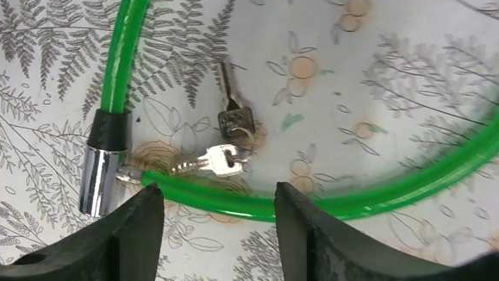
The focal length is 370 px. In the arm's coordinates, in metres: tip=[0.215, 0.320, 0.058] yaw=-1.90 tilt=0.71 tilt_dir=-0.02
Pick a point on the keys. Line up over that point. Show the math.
Keys: pixel (235, 121)
Going straight down, the gripper lands at: (244, 159)
Offset right in the picture ≈ -0.005 m
Offset up in the picture ≈ 0.021 m
Picture right, in the arm's axes = (cos(yaw), sin(yaw)) = (cos(-1.90), sin(-1.90)) = (-0.323, -0.946)
Picture up, in the arm's axes = (-sin(yaw), cos(yaw)) = (0.946, -0.323)
Move = offset right × picture right + offset up × picture up = -0.005 × (-0.323, -0.946) + 0.021 × (0.946, -0.323) = (0.021, -0.002) m
Target = tip + move = (0.215, 0.320) + (0.021, -0.002) = (0.236, 0.318) m
Length of the move = √(0.021² + (-0.002)²) = 0.021 m
Already lined up (within 0.02 m)? 0.021 ≥ 0.02, so no
